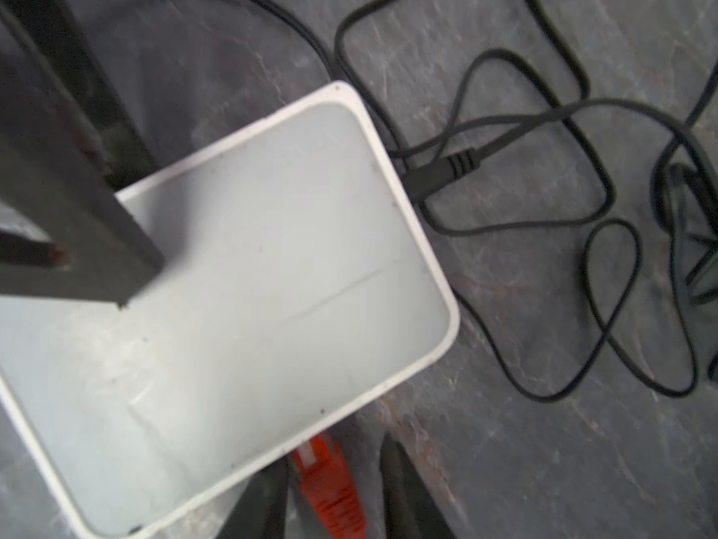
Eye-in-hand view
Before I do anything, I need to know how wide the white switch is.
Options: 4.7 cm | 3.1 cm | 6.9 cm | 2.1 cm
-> 6.9 cm
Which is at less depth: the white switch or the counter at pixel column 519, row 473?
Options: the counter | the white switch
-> the white switch
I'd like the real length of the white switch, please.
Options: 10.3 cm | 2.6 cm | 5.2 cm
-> 10.3 cm
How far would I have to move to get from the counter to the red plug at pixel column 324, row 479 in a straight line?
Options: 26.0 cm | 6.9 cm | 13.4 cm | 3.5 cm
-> 6.9 cm
